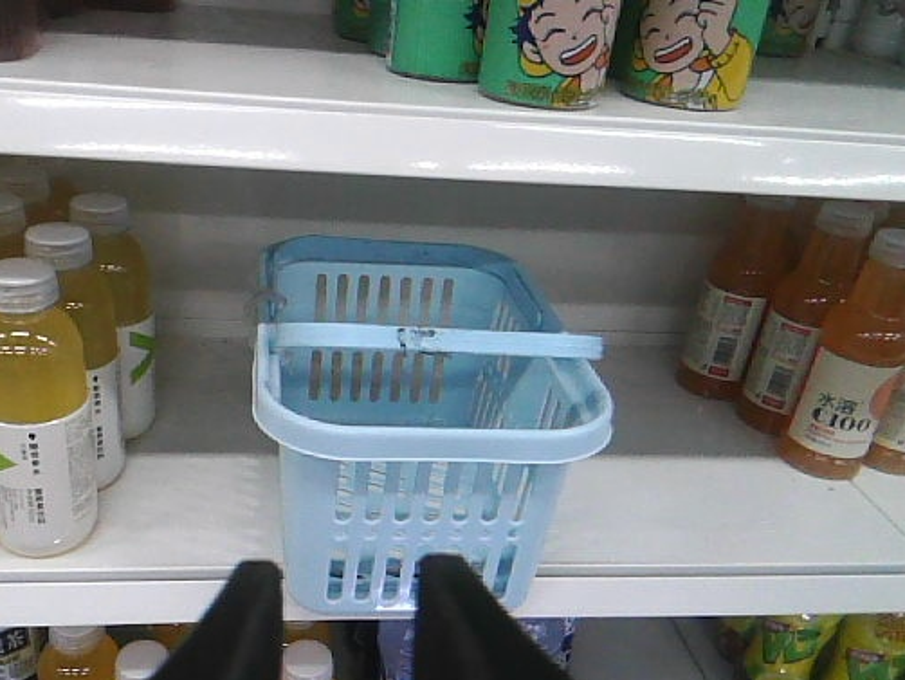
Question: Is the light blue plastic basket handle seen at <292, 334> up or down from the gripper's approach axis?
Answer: down

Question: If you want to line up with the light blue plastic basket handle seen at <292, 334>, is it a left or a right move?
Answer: left

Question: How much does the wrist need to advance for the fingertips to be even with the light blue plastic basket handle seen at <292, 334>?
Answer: 13.2 inches

